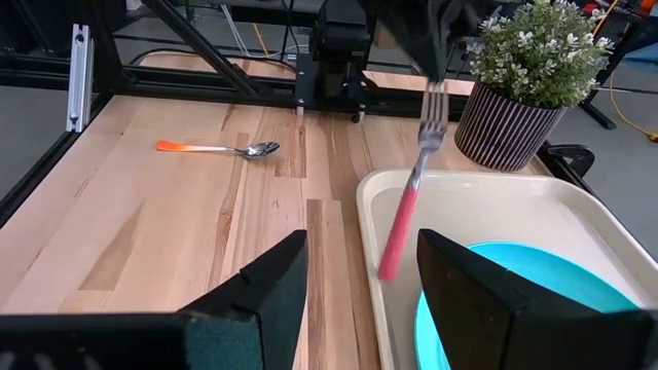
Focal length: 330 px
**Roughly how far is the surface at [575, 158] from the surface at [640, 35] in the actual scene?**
about 300.0 cm

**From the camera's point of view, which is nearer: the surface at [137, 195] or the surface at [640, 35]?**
the surface at [137, 195]

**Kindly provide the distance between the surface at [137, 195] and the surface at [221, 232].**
about 11.6 cm

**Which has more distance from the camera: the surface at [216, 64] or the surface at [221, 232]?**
the surface at [216, 64]

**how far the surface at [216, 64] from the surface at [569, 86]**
about 50.1 cm

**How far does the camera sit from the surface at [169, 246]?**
about 34.6 cm

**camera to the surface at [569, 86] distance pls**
about 42.8 cm

